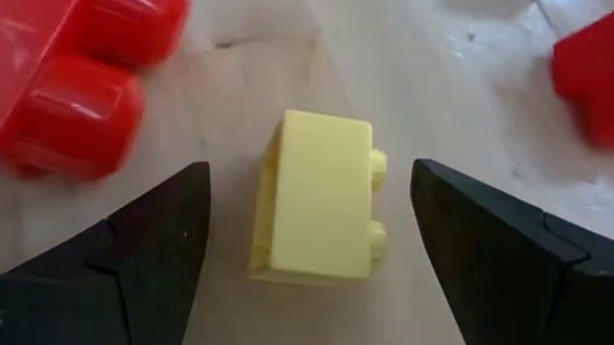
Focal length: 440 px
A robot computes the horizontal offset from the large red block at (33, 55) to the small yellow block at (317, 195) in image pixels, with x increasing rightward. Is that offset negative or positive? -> positive
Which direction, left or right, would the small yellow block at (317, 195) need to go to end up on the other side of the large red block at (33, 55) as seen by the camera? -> left
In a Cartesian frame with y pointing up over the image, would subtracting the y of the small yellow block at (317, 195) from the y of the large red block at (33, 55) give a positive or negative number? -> positive
